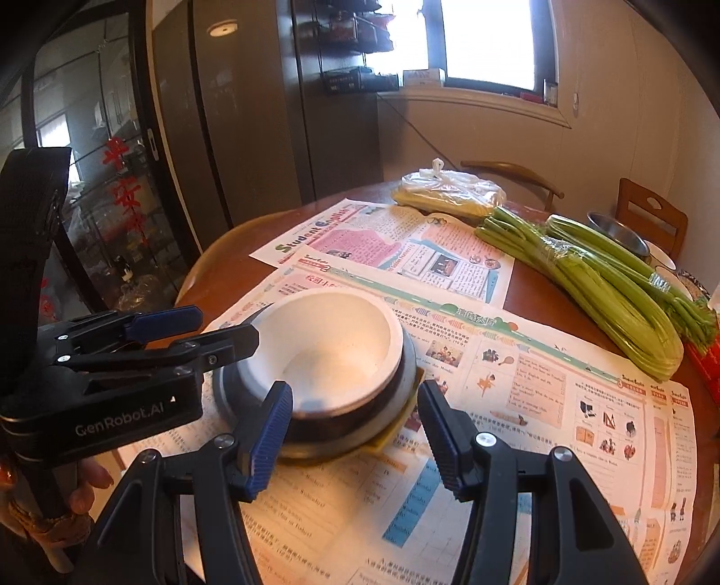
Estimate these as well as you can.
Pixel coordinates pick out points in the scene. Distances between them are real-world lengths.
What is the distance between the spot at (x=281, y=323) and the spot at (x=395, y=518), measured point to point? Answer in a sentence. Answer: The direct distance between the spot at (x=281, y=323) and the spot at (x=395, y=518) works out to 0.169 m.
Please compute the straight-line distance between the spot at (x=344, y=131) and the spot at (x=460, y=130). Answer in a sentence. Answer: Taking depth into account, the spot at (x=344, y=131) and the spot at (x=460, y=130) are 0.539 m apart.
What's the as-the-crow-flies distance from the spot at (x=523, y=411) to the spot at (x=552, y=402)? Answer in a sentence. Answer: A straight line from the spot at (x=523, y=411) to the spot at (x=552, y=402) would be 0.037 m long.
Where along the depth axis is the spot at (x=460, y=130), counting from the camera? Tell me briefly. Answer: The spot at (x=460, y=130) is at a depth of 0.994 m.
